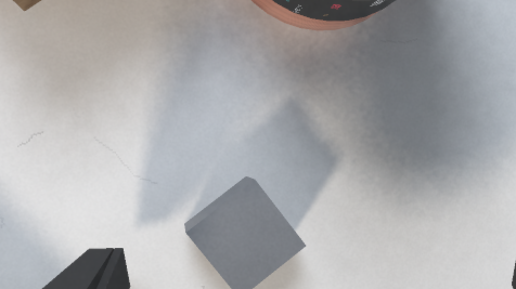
Q1. Robot self-check: advance 0.7 cm in gripper direction; still short of point x=173, y=249?
A1. Yes

Q2. What move do the gripper fingers need, in their own frame, to reach the cube @ x=244, y=236? Tell me briefly.
A2. 2 cm to the left, 1 cm up and 1 cm forward, relative to the hand.

Q3. How far does point x=2, y=213 sit to either side of the jaws? Tell me briefly.
A3. Should be 8 cm to the left.

Q4. Tell me if the tool tip is pointed at point x=163, y=170 with no more than 2 cm of miss.
A4. No

Q5. Is the gripper more to the left than point x=173, y=249 is?
A5. No

Q6. Determine if the end effector, advanced 3.7 cm along its pointing direction, would still be short of point x=2, y=213.
A6. No

